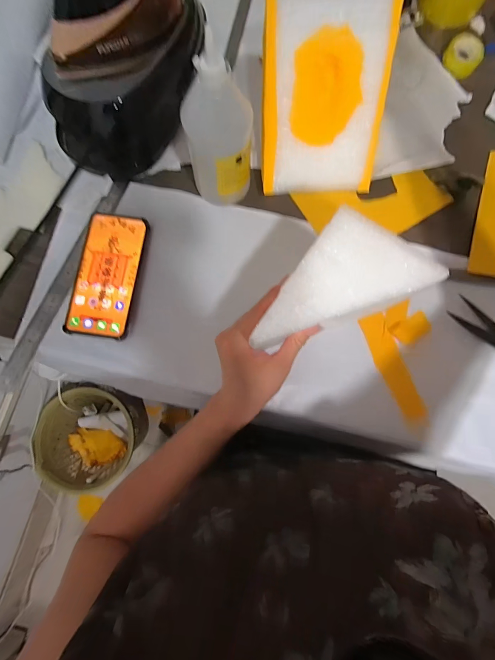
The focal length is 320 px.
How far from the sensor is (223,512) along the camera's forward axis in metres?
0.259

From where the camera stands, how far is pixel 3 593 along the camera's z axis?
3.009 feet

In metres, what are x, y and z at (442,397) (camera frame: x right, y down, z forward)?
(0.250, 0.086, 0.408)

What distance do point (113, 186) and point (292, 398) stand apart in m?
0.382

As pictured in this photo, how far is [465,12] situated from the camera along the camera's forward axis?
500mm

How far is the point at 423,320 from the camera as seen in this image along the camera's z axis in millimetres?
420

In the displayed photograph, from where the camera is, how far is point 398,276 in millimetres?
274

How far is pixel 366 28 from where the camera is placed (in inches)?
13.26

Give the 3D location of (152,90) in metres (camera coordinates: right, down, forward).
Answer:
(-0.125, -0.314, 0.417)

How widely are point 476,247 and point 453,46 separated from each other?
309 mm

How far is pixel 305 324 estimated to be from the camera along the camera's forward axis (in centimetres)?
27.2

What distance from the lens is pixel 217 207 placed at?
0.437 m

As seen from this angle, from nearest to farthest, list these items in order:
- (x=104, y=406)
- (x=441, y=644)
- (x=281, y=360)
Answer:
(x=441, y=644)
(x=281, y=360)
(x=104, y=406)

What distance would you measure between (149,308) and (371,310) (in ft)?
0.964

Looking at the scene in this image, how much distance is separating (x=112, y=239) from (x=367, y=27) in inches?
14.77

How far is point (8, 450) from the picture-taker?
0.777m

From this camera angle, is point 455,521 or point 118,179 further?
point 118,179

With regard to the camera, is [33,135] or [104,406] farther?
[104,406]

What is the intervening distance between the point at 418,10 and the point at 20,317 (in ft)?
2.438

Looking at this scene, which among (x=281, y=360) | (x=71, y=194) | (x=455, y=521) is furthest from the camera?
(x=71, y=194)

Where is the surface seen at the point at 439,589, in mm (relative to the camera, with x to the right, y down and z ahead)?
(106, 143, 176)

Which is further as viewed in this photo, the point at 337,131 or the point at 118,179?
the point at 118,179

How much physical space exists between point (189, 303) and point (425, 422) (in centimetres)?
34.0
